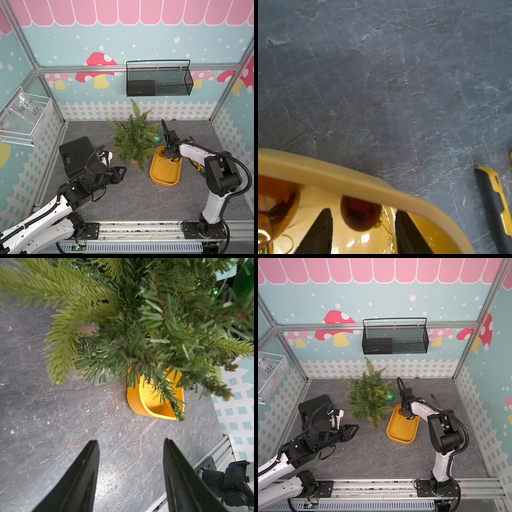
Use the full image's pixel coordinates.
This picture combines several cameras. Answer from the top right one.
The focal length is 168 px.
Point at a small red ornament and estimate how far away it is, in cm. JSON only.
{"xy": [360, 213], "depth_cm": 10.2}
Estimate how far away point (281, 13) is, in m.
0.12
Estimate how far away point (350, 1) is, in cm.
12.3
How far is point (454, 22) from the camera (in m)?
0.14
